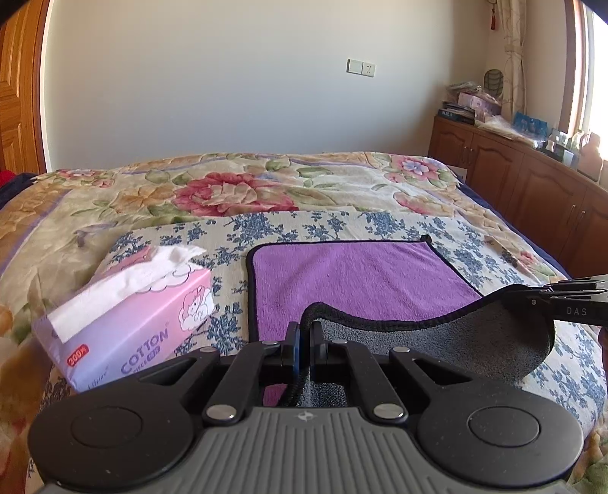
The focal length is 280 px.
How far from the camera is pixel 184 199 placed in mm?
556

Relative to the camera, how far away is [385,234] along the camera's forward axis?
1.514ft

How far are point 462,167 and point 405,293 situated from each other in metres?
1.517

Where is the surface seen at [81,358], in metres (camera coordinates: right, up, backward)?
(-0.147, -0.063, -0.134)

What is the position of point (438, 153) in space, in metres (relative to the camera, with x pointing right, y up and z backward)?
(0.877, 0.730, -1.639)

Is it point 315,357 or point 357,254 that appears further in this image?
point 357,254

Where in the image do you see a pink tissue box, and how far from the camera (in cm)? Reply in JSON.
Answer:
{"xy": [129, 323], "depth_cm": 17.0}

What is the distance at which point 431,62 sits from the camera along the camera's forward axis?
1359 millimetres

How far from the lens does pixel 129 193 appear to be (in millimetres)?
563

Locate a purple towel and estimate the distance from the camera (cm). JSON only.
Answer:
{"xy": [353, 277], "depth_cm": 33.8}

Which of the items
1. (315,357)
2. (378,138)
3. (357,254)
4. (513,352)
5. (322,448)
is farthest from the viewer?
(378,138)

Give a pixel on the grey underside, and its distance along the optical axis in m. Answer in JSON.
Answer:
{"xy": [456, 338], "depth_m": 0.213}

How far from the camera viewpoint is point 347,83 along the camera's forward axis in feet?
4.544

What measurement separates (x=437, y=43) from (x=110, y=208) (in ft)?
6.554

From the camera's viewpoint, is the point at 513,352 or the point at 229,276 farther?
the point at 229,276

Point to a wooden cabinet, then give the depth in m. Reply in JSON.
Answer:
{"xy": [532, 182], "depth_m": 0.979}

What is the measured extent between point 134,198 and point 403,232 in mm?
572

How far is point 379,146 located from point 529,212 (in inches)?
39.62

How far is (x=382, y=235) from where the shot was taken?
1.512ft

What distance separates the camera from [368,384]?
0.071 m

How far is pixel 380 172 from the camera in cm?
81.7
